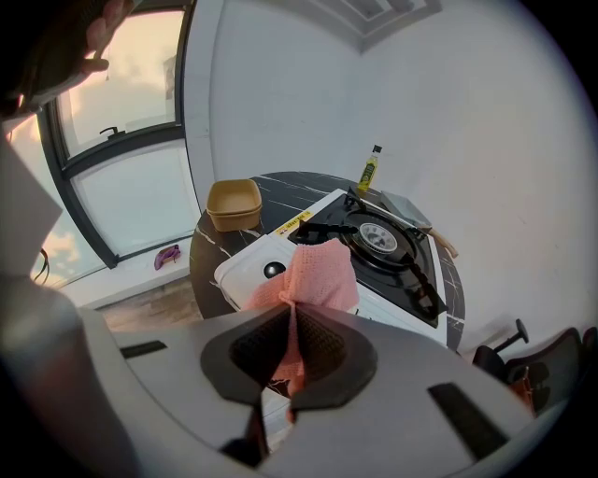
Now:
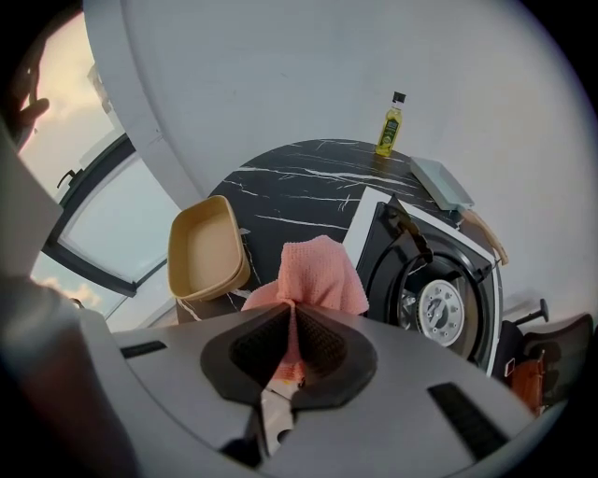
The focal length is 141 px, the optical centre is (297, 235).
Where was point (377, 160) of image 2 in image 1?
[358, 192]
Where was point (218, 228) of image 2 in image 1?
[241, 198]
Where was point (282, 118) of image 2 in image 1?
[295, 154]
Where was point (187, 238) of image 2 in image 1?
[217, 198]
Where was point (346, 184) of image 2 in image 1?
hidden
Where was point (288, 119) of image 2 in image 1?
[299, 156]
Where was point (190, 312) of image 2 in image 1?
[204, 236]
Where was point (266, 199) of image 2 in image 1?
[276, 194]
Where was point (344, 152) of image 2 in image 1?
[334, 183]
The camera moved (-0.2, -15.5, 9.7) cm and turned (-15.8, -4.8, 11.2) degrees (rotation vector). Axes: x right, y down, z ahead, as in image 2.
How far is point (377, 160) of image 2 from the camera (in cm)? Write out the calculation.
Same point in image 1: (358, 192)
Lens distortion: too large to triangulate
Depth ≈ 38.2 cm
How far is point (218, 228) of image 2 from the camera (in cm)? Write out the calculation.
Same point in image 1: (241, 198)
Lens distortion: too large to triangulate
Depth ≈ 24.2 cm
